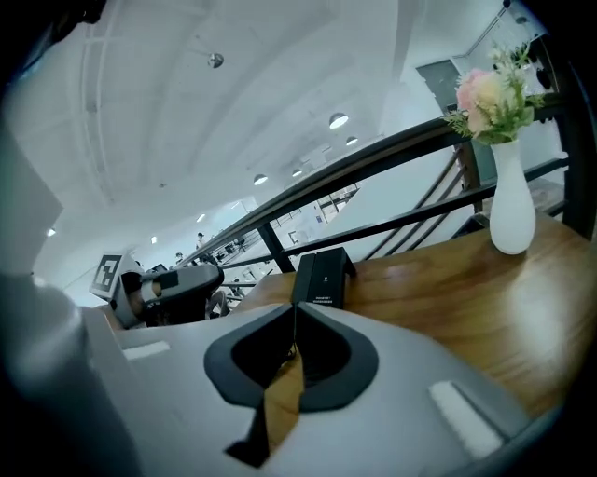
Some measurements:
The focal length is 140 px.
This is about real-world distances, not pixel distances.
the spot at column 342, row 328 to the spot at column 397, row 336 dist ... 1.2 in
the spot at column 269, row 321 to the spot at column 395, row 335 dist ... 2.8 in
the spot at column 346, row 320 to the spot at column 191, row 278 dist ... 5.9 in
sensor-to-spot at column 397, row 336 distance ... 2.1 in
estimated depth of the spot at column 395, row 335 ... 2.2 in
